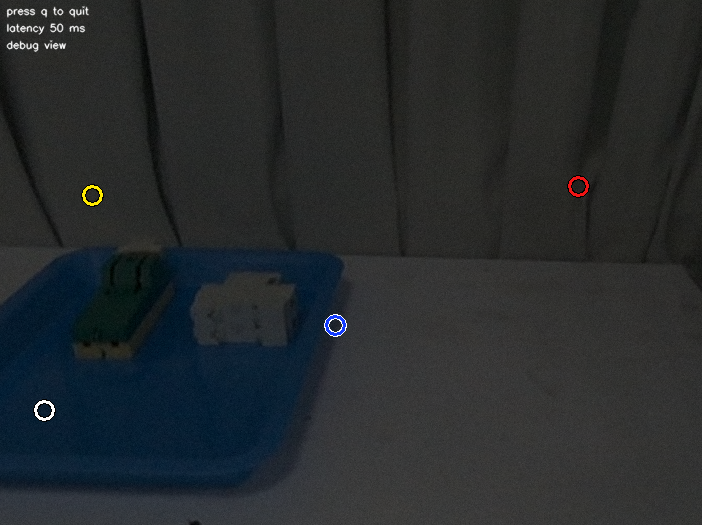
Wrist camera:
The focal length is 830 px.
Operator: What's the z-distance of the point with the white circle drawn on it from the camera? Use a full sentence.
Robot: From where the picture was taken, the point with the white circle drawn on it is about 60.6 cm away.
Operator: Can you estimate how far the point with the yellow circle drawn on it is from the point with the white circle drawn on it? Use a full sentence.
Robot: distance from the point with the white circle drawn on it to the point with the yellow circle drawn on it is roughly 25.6 cm
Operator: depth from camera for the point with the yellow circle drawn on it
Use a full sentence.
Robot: The scene depth at the point with the yellow circle drawn on it is 80.3 cm.
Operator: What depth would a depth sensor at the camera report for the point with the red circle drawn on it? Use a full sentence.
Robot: The estimated depth of the point with the red circle drawn on it from the camera is 73.4 cm.
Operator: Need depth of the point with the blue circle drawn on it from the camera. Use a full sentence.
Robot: The scene depth at the point with the blue circle drawn on it is 70.3 cm.
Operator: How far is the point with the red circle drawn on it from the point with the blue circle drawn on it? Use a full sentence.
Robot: Measured point to point, the point with the red circle drawn on it and the point with the blue circle drawn on it are 24.9 cm apart.
